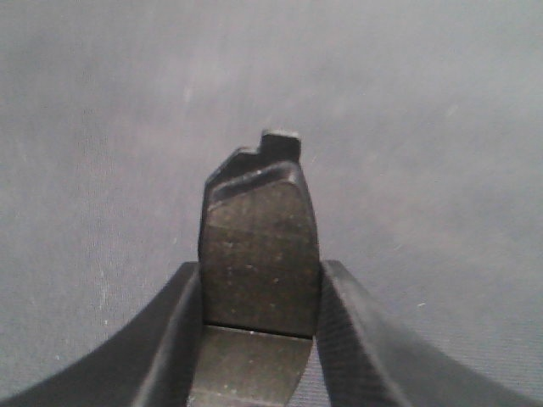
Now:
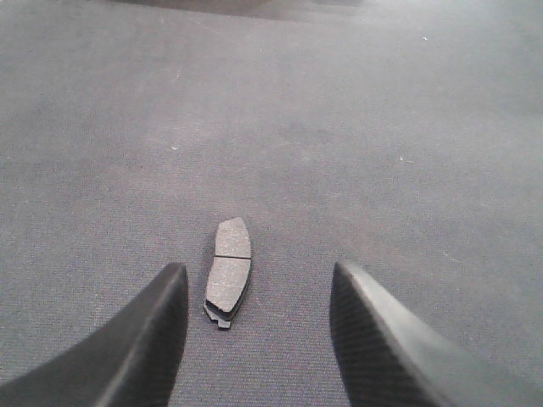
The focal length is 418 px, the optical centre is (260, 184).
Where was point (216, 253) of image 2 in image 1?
hidden
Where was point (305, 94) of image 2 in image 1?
[342, 22]
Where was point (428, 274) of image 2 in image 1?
[474, 258]
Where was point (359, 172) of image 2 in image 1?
[402, 127]
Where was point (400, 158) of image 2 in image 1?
[452, 108]
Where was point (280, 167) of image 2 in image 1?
[309, 119]
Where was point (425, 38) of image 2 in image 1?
out of view
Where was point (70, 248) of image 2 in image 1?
[73, 216]
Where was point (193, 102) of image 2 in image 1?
[210, 32]
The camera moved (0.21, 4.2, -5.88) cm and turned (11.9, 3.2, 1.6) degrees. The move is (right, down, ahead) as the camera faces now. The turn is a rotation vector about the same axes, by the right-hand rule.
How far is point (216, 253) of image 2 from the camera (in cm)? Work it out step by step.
Match in image 1: hidden, so can't triangulate
Depth ≈ 37.1 cm
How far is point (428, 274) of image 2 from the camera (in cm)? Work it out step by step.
Match in image 1: (474, 258)
Lens distortion: small
Corrected for the turn = (474, 258) rotated by (-11.9, -3.2, -1.6) degrees = (460, 343)
Shift in y = 343 - 274 = 69 px
Pixels from centre = 343 - 184 = 159 px
Depth = (focal length * move down - pixels from centre * move ahead) / shift = (418 * 4.2 - 159 * (-5.88)) / 69 = (1755.6 - (-934.92)) / 69 = 2690.52 / 69 = 39.0 cm
